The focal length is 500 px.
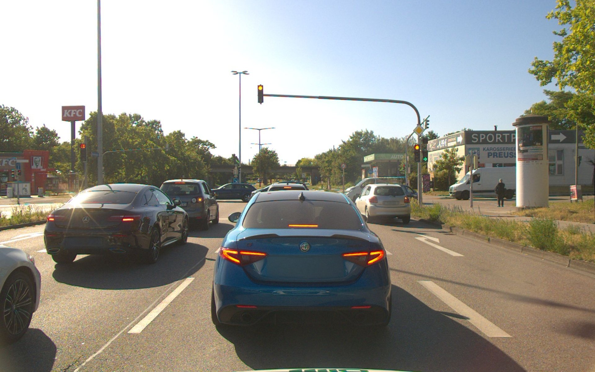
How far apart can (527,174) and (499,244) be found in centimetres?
1069

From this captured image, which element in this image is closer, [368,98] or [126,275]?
[126,275]

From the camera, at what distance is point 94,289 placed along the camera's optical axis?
7141mm

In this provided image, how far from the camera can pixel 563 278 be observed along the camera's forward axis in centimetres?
845

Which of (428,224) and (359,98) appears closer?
(428,224)

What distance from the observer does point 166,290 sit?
715cm

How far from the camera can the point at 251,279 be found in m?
4.56

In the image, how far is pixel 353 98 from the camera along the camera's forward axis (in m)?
24.8

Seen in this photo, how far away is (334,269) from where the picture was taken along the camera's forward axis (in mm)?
4590

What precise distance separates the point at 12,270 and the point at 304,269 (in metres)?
2.71

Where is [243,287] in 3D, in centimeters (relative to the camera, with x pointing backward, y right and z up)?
(-456, -54, -91)

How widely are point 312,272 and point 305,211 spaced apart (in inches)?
21.2

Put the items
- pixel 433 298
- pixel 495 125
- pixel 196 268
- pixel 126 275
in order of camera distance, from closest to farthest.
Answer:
1. pixel 433 298
2. pixel 126 275
3. pixel 196 268
4. pixel 495 125

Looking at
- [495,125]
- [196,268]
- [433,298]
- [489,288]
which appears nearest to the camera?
[433,298]

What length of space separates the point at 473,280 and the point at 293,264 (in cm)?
458

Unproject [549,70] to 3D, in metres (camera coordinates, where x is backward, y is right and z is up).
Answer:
(-24.43, 12.06, 5.25)

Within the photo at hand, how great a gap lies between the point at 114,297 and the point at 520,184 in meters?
20.6

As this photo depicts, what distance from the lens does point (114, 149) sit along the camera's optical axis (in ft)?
230

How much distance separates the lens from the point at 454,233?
16.1 m

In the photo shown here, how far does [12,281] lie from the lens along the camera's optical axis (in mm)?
4645

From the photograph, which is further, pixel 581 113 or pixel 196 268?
pixel 581 113

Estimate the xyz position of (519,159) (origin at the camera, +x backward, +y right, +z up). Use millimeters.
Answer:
(-22912, 9964, 1024)

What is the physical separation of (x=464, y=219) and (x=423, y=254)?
5.70m
